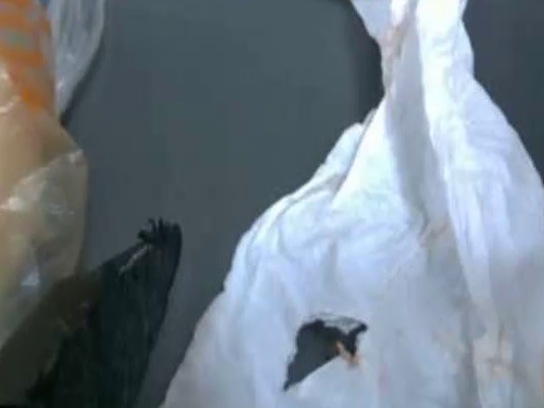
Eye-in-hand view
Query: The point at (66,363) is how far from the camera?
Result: 0.086m.
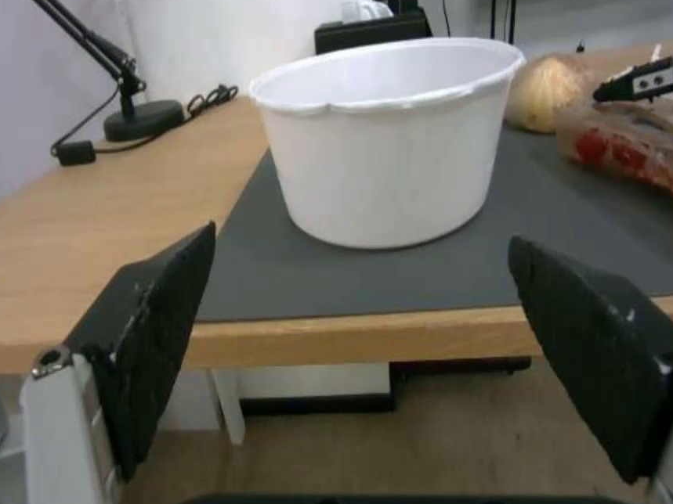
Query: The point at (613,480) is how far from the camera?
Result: 0.955m.
